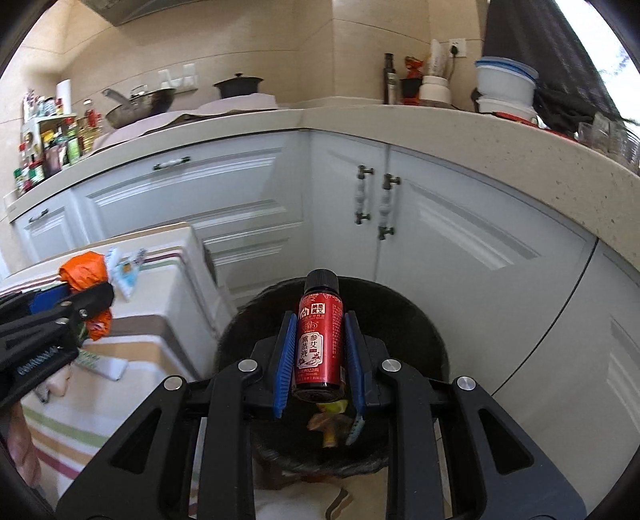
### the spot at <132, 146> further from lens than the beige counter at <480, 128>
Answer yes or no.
Yes

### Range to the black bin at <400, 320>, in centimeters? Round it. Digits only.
33

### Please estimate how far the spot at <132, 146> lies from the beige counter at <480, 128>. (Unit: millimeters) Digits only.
782

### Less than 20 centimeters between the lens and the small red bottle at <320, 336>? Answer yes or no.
Yes

